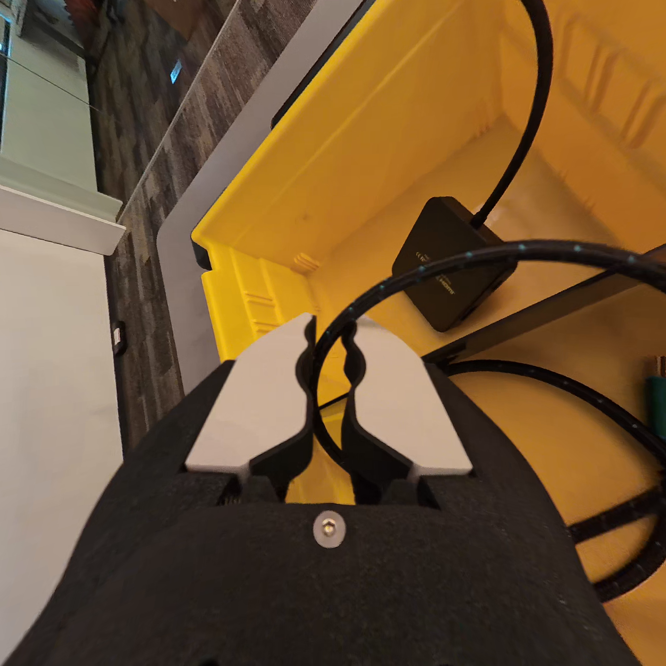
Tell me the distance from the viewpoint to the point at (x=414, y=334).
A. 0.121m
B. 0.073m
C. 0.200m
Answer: C. 0.200m
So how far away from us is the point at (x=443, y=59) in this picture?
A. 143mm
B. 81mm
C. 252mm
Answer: A. 143mm
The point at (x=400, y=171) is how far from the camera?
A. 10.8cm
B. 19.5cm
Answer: B. 19.5cm
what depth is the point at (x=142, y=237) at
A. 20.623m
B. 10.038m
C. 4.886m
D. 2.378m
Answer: D. 2.378m
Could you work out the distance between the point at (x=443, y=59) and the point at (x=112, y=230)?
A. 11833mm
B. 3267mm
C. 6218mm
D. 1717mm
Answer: B. 3267mm
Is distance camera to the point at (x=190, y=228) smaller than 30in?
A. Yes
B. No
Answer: A. Yes
